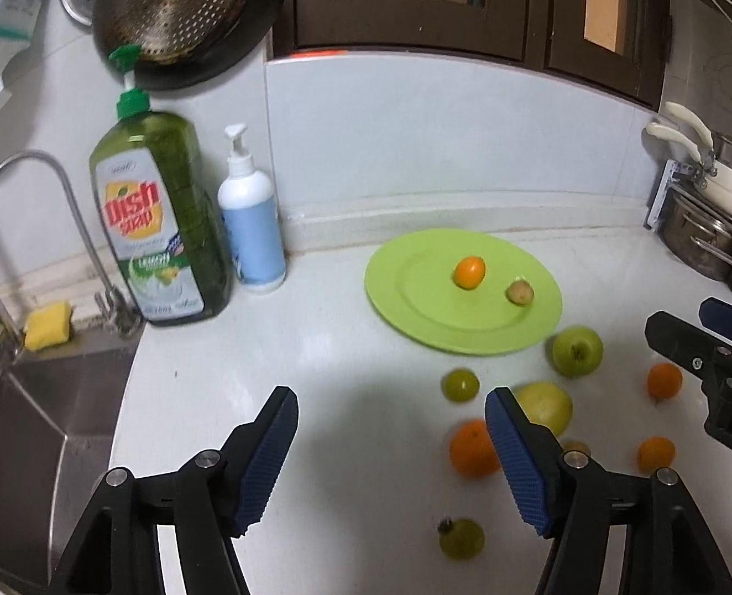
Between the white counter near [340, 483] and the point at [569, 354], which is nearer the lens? The white counter near [340, 483]
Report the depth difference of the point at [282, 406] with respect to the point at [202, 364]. About -194 millimeters
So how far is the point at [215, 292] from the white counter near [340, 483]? About 232 millimeters
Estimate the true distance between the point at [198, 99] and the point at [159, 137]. About 115 millimeters
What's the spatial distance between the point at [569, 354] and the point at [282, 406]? About 252 millimeters
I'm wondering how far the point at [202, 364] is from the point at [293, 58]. About 332 millimeters
